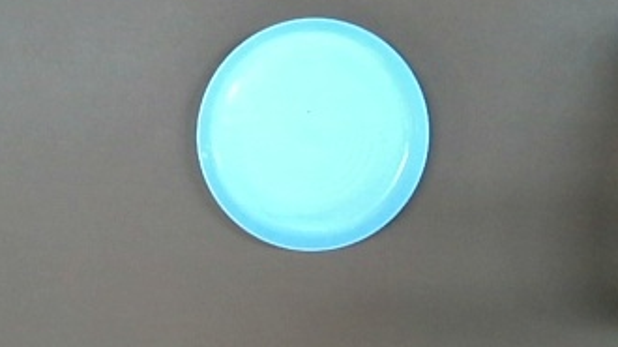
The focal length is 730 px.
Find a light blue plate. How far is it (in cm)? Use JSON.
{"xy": [313, 137], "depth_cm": 59.6}
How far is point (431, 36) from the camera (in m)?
0.58
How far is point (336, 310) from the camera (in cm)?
62.1
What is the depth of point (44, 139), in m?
0.61
